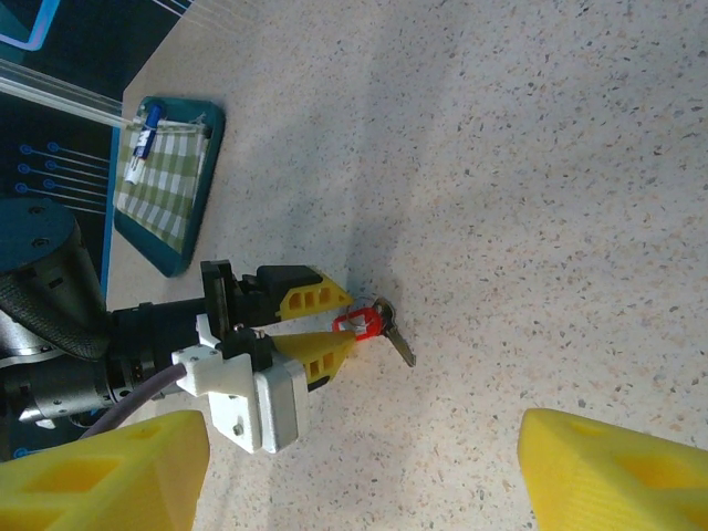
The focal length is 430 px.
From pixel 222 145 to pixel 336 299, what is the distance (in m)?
0.302

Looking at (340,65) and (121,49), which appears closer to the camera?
(340,65)

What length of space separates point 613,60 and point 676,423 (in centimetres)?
17.3

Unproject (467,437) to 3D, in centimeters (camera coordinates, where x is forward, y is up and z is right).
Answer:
(24.6, -9.6, 6.4)

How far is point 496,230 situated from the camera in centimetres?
24.9

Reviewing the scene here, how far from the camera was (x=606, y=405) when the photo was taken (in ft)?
0.652

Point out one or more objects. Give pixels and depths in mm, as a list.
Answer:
- red tag [360, 322]: 307 mm
- key [396, 341]: 290 mm

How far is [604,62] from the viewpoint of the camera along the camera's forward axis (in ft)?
0.713

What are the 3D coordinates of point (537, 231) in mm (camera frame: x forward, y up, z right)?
(232, 21, 98)

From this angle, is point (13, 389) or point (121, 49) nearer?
point (13, 389)

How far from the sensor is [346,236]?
0.337m

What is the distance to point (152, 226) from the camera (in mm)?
602

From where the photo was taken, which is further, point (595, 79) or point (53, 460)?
point (595, 79)

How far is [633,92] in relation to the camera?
20.7 cm

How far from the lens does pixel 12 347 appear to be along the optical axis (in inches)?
8.49

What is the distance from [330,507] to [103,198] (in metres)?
0.787

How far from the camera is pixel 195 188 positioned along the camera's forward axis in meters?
0.509

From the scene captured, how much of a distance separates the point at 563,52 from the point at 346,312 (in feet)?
0.695
